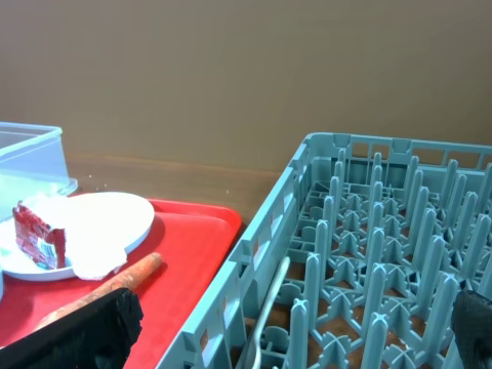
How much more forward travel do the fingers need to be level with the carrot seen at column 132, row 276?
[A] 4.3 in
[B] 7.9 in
B
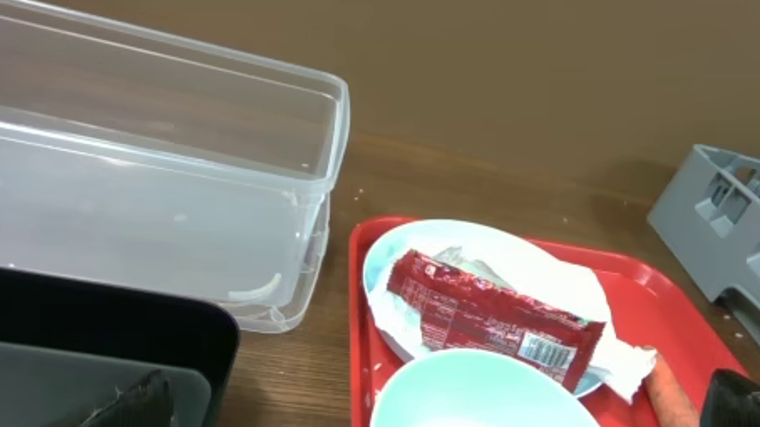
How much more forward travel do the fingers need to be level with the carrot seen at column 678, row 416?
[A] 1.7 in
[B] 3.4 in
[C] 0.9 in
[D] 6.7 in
D
